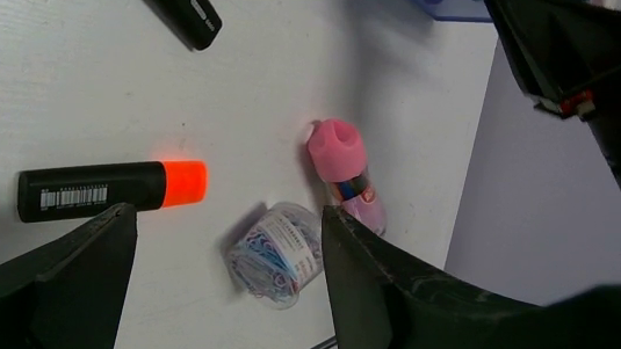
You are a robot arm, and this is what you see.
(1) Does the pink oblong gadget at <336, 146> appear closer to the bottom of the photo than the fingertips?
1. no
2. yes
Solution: 1. no
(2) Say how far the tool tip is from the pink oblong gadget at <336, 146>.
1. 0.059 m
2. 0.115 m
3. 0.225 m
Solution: 3. 0.225 m
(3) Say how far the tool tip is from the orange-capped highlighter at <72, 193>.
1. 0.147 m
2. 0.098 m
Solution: 2. 0.098 m
